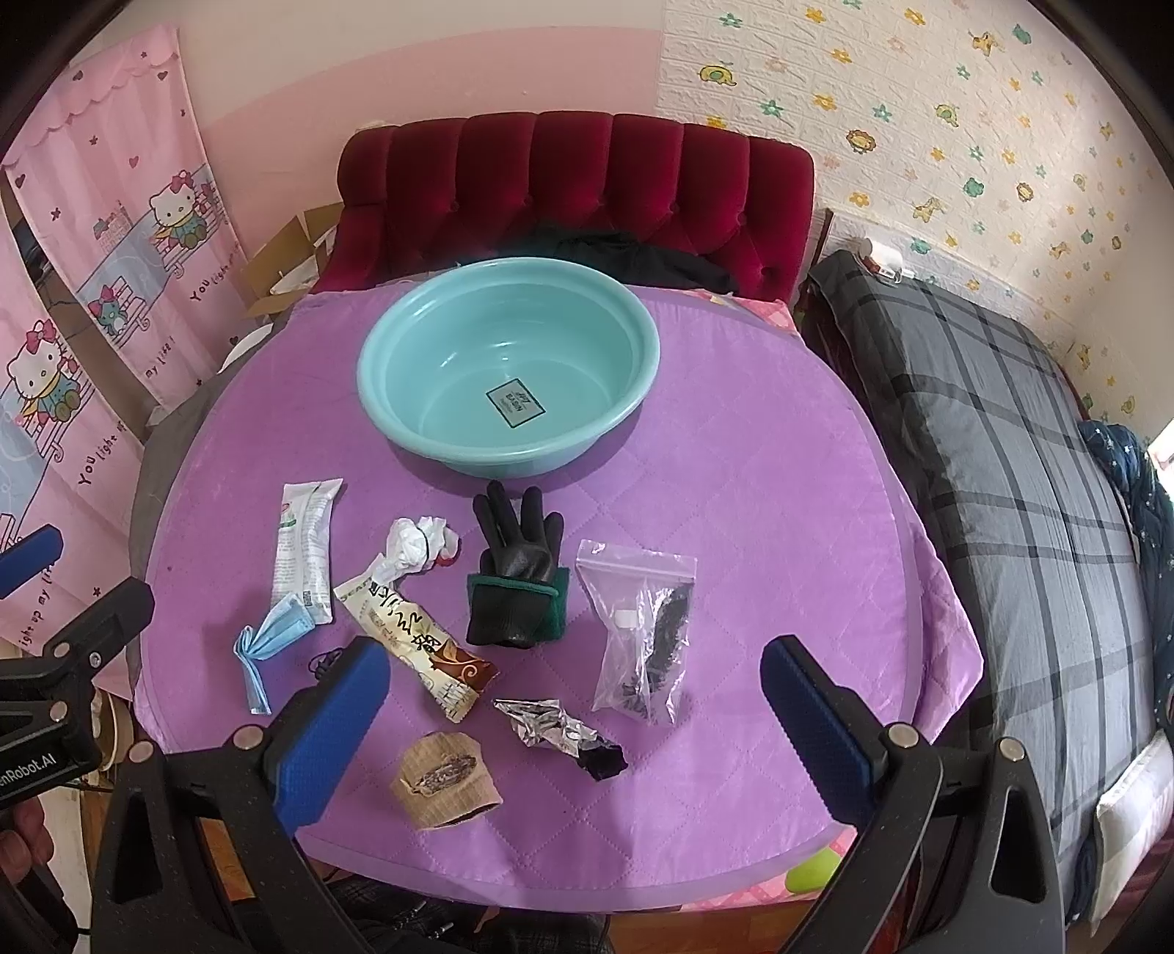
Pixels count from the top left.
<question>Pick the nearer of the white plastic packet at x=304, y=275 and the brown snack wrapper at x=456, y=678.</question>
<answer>the brown snack wrapper</answer>
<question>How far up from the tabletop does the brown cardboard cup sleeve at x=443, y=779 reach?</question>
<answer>approx. 4.0 centimetres</answer>
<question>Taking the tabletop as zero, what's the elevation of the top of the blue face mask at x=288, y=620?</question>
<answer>approx. 3.8 centimetres</answer>
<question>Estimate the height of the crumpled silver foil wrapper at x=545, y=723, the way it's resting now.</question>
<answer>approx. 3.6 centimetres</answer>
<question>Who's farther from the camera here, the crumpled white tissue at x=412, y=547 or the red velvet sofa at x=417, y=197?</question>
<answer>the red velvet sofa</answer>
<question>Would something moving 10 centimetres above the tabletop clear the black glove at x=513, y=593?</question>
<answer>yes</answer>
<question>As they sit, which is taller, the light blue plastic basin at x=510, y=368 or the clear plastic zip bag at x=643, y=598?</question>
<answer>the light blue plastic basin</answer>
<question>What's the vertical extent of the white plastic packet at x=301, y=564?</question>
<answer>approx. 2.6 centimetres</answer>
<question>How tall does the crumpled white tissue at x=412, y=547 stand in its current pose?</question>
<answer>approx. 3.8 centimetres</answer>
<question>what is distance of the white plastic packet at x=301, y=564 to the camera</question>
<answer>approx. 34.4 centimetres</answer>
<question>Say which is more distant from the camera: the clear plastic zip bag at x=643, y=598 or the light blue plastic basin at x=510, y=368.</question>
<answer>the light blue plastic basin</answer>
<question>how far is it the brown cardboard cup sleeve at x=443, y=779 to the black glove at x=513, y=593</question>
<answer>approx. 14.5 centimetres</answer>
